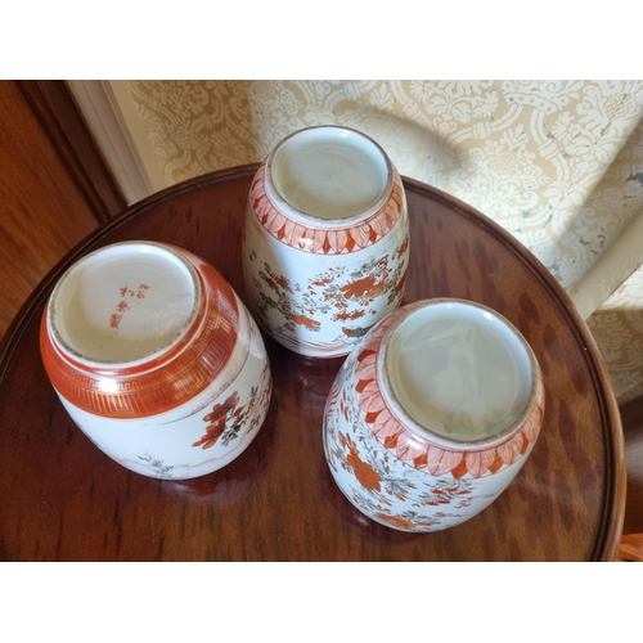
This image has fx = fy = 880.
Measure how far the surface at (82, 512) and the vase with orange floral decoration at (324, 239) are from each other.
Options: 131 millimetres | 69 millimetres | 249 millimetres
249 millimetres
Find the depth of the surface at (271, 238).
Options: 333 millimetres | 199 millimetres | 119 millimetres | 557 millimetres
557 millimetres
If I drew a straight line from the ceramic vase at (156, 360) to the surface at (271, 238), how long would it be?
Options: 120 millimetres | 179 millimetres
120 millimetres
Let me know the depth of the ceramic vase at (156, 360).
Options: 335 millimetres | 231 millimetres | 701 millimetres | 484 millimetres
484 millimetres
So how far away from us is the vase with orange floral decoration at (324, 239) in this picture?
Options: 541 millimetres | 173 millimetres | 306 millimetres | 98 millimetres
541 millimetres
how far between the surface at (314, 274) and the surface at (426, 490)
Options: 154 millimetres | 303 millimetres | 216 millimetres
154 millimetres
